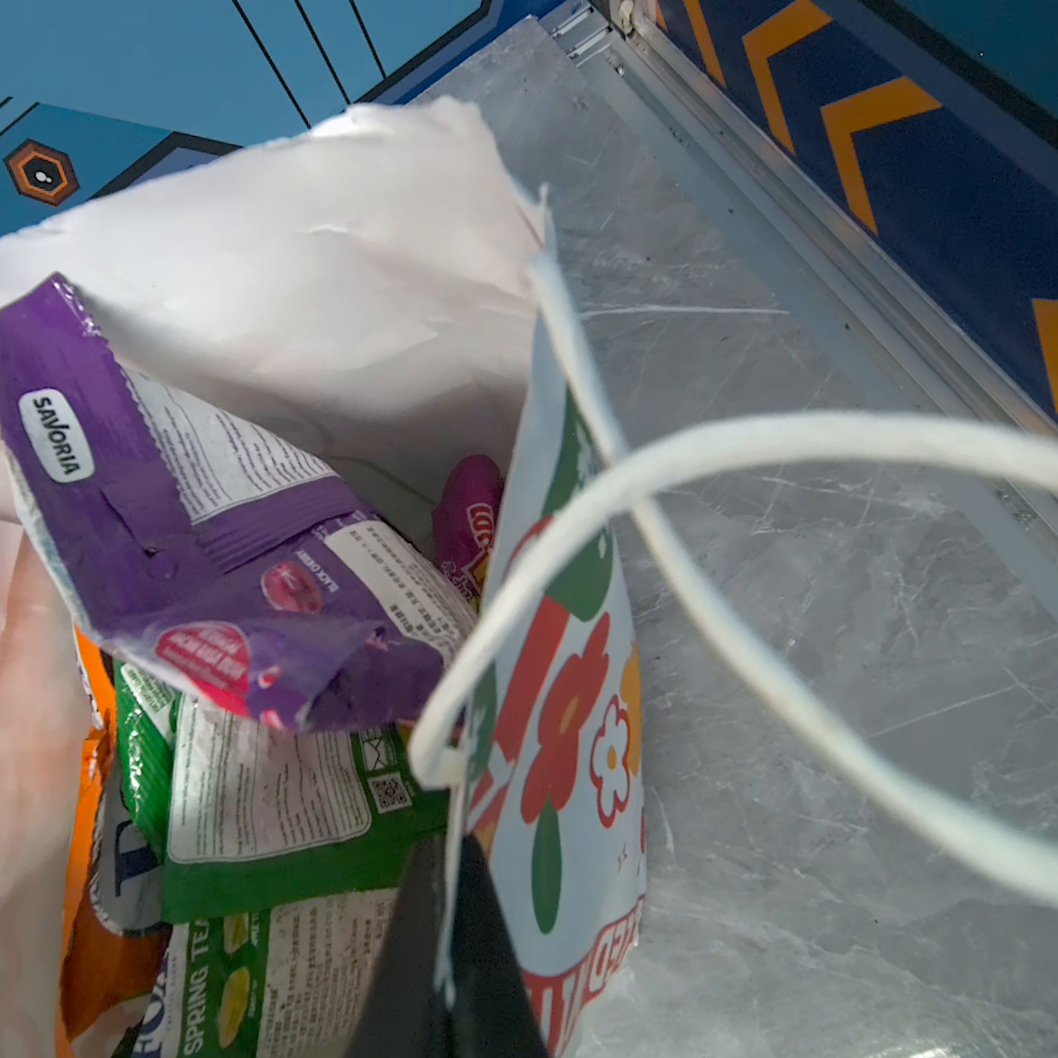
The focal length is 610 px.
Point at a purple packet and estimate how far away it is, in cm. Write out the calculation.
Position in the image: (162, 523)
Opposite edges: (109, 650), (265, 430)
Apparent span = sqrt((265 - 109)**2 + (650 - 430)**2) = 270 px
Physical span ~ 6.0 cm
Depth = focal length * physical span / apparent span = 610 * 6.0 / 270 = 13.6 cm
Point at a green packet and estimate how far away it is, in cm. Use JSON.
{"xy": [275, 804], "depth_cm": 17.1}
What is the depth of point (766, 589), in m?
0.305
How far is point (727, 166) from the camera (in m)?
0.413
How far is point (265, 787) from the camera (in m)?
0.171
